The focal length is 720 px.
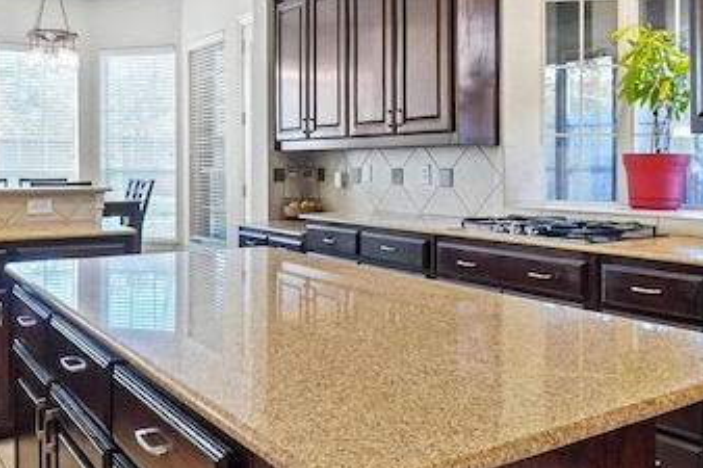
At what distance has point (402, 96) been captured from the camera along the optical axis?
12.5 feet

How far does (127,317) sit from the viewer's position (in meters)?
1.42

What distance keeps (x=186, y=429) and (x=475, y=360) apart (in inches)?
18.3

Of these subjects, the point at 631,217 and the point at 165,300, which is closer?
the point at 165,300

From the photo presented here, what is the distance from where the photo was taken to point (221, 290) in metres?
1.73

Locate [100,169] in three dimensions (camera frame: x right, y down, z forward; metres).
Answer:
(-2.55, -0.66, 7.08)

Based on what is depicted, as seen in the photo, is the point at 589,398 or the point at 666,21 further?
the point at 666,21

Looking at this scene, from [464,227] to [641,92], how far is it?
930mm

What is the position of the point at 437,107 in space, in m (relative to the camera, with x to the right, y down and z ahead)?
(0.43, -0.64, 3.63)

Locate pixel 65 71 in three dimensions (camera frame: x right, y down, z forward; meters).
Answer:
(-2.82, -1.60, 6.77)

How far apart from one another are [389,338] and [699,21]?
1.95 m

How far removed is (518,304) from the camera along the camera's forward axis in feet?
5.43

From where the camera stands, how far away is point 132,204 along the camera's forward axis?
5529mm

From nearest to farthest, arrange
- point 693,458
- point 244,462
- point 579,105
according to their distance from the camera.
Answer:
point 244,462
point 693,458
point 579,105

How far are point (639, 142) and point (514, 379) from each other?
2728mm

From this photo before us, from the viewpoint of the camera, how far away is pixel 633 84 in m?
3.11

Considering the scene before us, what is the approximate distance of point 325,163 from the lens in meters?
5.02

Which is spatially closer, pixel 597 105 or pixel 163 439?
pixel 163 439

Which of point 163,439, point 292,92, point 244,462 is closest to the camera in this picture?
point 244,462

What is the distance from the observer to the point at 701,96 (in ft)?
8.58

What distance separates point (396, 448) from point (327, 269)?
4.32ft

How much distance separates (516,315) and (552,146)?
7.92 ft

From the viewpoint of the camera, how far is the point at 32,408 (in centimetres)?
190
